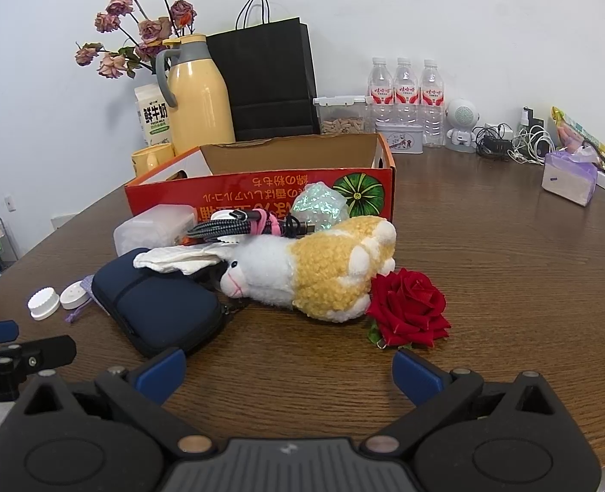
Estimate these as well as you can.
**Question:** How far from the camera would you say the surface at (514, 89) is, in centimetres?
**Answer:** It's 63.5 cm away.

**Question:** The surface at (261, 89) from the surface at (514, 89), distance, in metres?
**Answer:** I get 0.658 m.

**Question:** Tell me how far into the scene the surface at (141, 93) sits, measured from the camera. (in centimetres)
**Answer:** It's roughly 65.9 cm from the lens.

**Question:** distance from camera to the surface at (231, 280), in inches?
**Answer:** About 9.3 in.

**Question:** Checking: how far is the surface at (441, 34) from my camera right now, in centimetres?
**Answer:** That's 62.0 cm.

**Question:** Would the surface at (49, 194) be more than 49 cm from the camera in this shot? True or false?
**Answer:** true

